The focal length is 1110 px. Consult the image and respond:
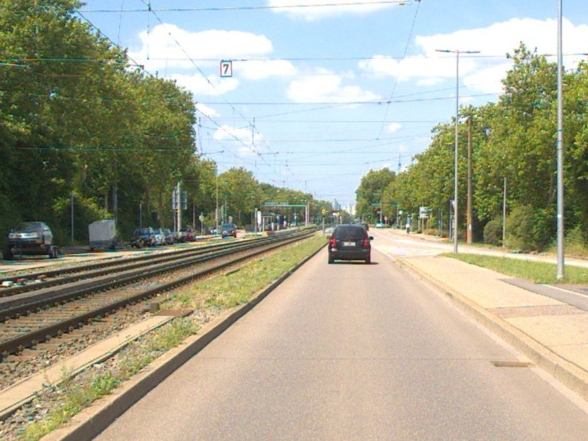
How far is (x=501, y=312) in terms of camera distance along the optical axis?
17.8m

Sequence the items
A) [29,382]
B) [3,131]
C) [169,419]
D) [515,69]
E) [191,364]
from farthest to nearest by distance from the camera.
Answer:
[515,69]
[3,131]
[191,364]
[29,382]
[169,419]

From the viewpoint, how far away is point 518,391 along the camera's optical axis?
406 inches

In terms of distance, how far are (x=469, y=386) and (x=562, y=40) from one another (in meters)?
17.2

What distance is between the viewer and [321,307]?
831 inches

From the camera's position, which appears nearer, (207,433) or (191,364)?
(207,433)

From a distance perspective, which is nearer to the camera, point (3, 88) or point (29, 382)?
point (29, 382)

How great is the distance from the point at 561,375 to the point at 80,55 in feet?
215

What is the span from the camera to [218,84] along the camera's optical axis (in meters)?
30.1

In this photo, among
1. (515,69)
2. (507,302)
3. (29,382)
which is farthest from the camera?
(515,69)

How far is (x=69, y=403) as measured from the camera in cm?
837

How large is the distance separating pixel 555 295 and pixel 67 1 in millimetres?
55968

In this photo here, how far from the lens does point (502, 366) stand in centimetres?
1214

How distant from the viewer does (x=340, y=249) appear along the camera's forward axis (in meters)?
44.8

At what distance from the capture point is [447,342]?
14.7 meters

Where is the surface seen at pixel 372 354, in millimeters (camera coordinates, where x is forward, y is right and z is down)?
(13257, 943, 1525)

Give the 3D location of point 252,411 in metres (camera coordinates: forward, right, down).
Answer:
(9.21, -0.34, 1.49)

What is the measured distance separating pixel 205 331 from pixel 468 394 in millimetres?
5111

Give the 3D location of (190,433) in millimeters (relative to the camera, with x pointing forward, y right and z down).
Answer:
(8294, -759, 1495)

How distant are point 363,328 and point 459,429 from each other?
8.44 metres

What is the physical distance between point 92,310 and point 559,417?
13.6 meters

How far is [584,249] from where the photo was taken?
2526 inches

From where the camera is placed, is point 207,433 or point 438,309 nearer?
point 207,433
